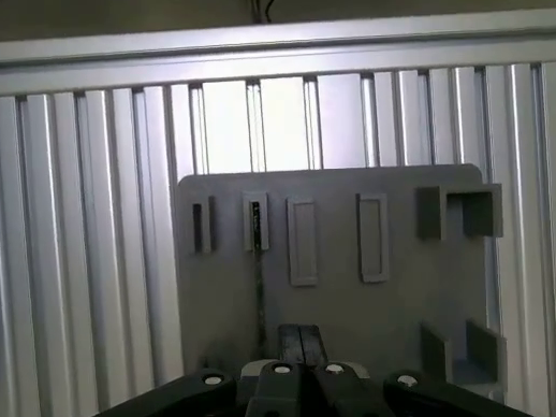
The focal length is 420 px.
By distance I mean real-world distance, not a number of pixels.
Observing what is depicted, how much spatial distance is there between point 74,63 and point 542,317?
376mm

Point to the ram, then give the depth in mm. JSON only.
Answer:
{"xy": [258, 269], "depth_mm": 283}

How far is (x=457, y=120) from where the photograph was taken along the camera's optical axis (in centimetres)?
29.9

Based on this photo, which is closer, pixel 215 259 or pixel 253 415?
pixel 253 415

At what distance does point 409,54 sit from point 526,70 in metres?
0.084

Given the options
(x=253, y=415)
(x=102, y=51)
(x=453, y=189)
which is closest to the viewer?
(x=253, y=415)

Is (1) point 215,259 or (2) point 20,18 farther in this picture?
(2) point 20,18

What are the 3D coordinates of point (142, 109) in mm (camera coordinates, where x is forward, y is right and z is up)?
(291, -94, 69)

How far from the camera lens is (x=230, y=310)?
0.284 m

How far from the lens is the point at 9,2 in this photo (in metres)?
1.102

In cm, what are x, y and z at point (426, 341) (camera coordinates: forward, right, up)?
(28.0, 9.8, -8.8)

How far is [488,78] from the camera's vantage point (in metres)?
0.299

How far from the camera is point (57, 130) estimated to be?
285 millimetres

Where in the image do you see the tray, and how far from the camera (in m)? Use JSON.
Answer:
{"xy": [396, 300], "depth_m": 0.288}

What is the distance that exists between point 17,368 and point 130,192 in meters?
0.145

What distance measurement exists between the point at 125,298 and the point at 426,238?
21.1 cm

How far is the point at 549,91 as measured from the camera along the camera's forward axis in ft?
0.990

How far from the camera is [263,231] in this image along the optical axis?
0.261m

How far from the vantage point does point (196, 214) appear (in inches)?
10.37
